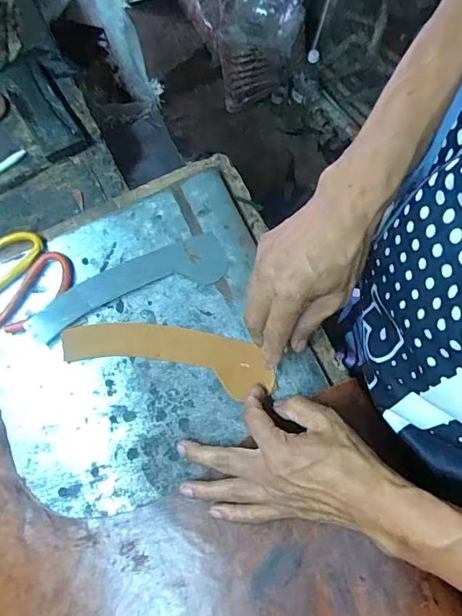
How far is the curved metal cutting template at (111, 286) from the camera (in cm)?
45.1
